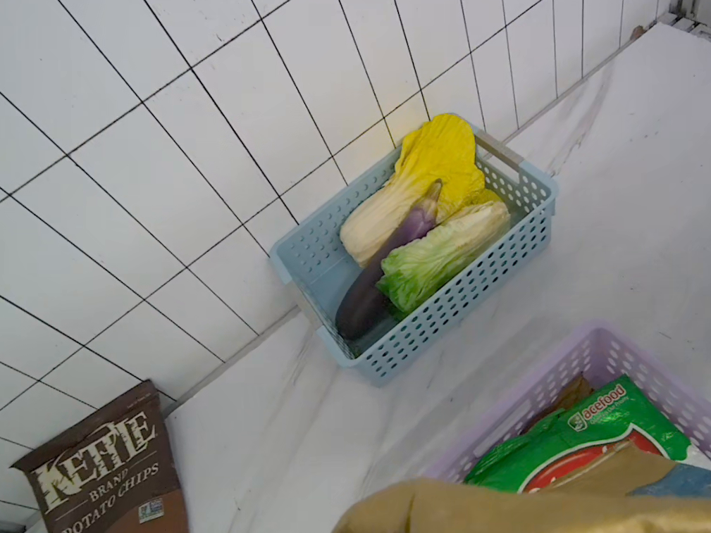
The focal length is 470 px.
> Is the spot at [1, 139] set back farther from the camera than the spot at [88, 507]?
No
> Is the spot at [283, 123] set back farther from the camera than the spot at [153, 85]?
Yes
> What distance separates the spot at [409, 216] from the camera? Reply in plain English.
That's 541 millimeters.
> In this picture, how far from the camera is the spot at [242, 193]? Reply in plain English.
The spot at [242, 193] sits about 545 millimeters away.
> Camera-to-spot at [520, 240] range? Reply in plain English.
The spot at [520, 240] sits about 504 millimeters away.
